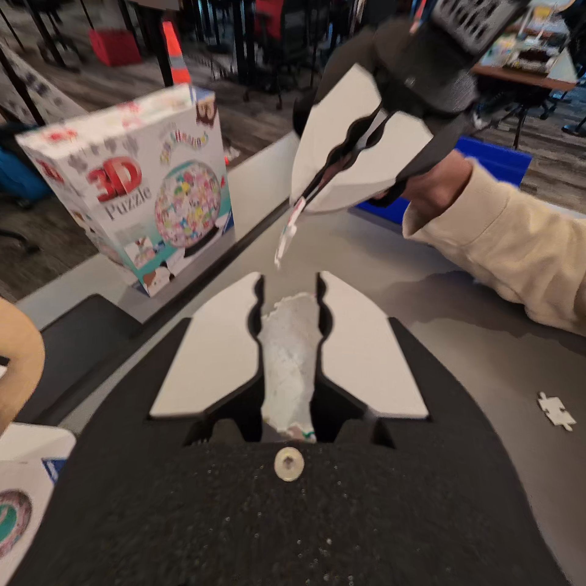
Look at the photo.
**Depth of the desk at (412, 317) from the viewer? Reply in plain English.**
Maybe 350 millimetres.

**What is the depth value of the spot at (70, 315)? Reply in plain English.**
Roughly 318 millimetres from the viewpoint.

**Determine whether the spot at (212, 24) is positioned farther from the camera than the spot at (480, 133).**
yes

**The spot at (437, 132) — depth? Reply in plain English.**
Roughly 148 millimetres.

